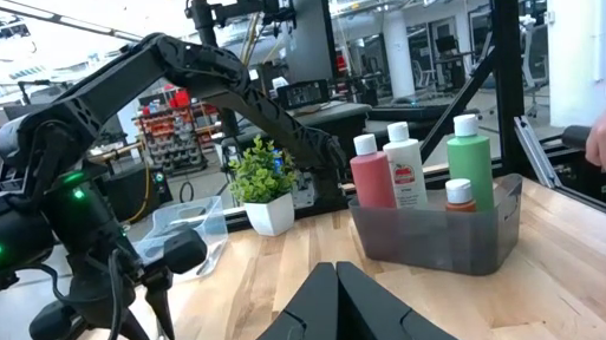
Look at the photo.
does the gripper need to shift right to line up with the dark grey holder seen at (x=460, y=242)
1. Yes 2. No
1.
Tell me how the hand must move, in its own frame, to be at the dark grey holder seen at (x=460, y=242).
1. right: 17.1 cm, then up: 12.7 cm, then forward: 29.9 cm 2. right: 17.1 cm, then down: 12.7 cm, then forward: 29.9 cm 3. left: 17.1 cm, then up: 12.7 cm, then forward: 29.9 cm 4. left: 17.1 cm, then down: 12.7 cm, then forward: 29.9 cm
2.
